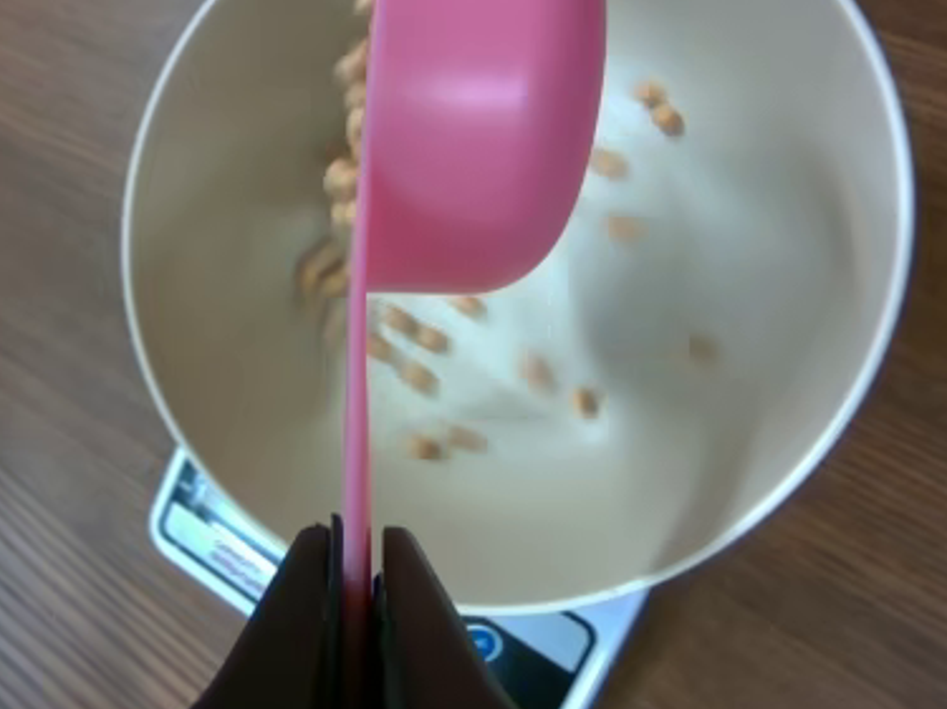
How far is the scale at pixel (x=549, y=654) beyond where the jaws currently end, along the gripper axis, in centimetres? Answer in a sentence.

The approach-axis offset between the TCP and the scale at pixel (x=549, y=654) is 9.3 cm.

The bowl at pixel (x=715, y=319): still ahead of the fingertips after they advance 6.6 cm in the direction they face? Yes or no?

Yes.

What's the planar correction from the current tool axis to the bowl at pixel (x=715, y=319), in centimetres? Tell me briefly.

Go 9.0 cm right and 2.7 cm down.

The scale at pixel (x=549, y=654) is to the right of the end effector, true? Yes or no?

Yes.

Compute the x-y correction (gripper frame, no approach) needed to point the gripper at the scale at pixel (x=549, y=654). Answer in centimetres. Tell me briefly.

It's 5.4 cm right and 12.5 cm down.

